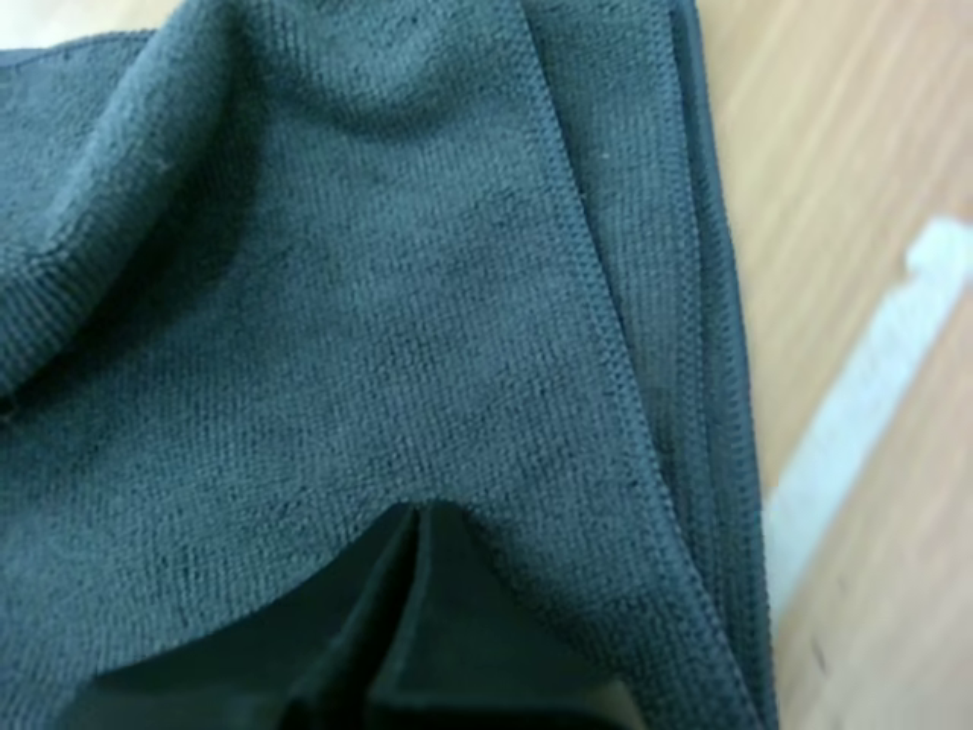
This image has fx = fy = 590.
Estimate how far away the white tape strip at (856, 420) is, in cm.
10.6
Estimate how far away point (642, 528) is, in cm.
10.4
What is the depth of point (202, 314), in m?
0.132
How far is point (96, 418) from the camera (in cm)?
12.9
